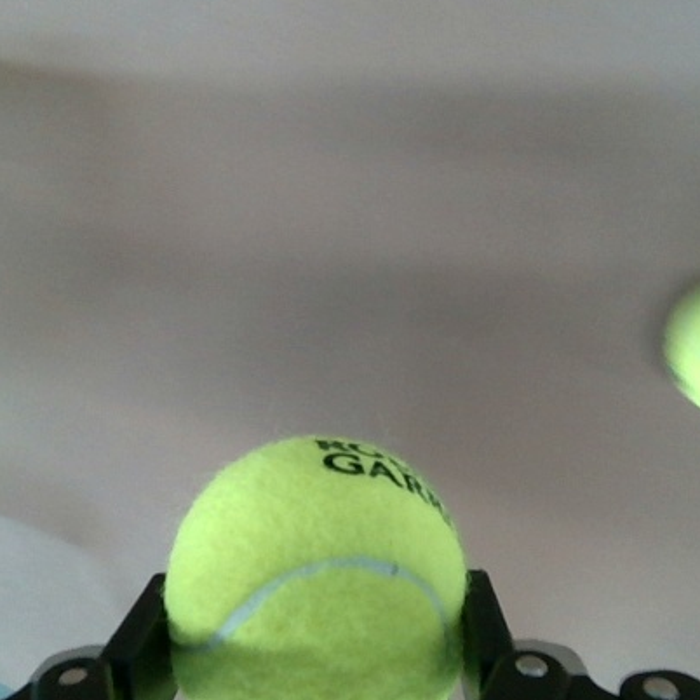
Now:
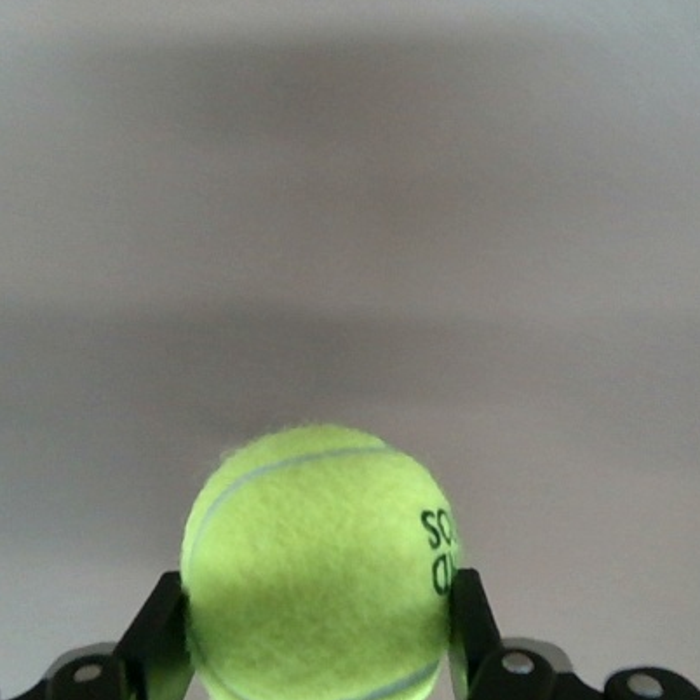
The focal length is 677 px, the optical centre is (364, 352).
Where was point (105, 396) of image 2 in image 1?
[418, 210]
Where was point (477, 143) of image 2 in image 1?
out of view
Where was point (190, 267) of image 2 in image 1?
[506, 108]
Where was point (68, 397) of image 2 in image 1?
[391, 210]
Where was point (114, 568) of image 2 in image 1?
[391, 356]
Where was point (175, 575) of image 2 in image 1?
on the gripper
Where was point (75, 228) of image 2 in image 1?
[427, 76]
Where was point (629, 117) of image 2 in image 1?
out of view
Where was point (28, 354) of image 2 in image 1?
[370, 173]
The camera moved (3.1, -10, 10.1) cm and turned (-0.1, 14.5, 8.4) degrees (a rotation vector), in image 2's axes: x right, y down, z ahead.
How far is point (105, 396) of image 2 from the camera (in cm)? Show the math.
In image 1: (418, 210)
Lens distortion: small
Corrected for the turn = (418, 210) rotated by (0.1, -14.5, -8.4) degrees = (224, 213)
Disparity in y = 213 - 396 = -183 px
Pixels from centre = 213 - 352 = -139 px
Depth = (focal length · move down - pixels from centre · move ahead) / disparity = (677 · (-10) - (-139) · 10.1) / (-183) = (-6770 - (-1403.9)) / (-183) = -5366.1 / (-183) = 29.3 cm
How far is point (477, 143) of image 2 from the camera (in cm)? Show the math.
In image 1: out of view, so can't triangulate
Depth ≈ 22.5 cm
